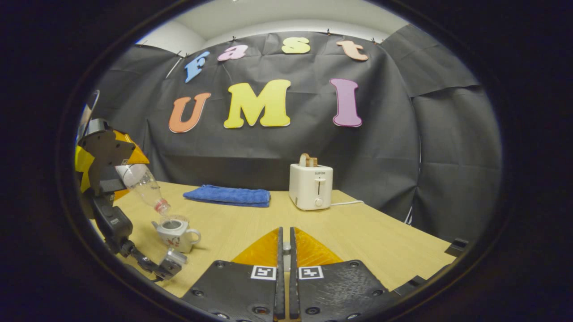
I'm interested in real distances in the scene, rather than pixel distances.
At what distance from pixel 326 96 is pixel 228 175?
685 mm

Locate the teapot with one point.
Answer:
(177, 232)

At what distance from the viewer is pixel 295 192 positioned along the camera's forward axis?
1.721ft

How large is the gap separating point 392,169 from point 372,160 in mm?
130

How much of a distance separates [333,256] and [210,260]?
9.66 inches

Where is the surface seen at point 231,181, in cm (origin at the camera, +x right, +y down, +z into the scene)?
(-29.8, 9.8, 71.0)

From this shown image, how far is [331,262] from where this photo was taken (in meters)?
0.076

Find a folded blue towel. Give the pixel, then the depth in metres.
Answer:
(228, 196), 0.522 metres

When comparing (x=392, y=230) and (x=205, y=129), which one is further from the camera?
(x=205, y=129)

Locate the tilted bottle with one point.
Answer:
(142, 184)

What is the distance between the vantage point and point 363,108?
621mm

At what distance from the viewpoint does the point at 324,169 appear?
46.4 cm

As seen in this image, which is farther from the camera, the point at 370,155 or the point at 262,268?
the point at 370,155

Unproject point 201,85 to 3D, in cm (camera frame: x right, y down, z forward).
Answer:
(-60.8, -63.2, 72.8)

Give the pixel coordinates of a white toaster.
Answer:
(311, 185)

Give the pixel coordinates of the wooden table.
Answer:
(367, 241)

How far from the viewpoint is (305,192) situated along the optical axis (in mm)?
470

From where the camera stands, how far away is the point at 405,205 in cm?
60.0

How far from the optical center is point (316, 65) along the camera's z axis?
0.661 meters

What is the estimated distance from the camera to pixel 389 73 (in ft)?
1.830

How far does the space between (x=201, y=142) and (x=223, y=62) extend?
0.703m
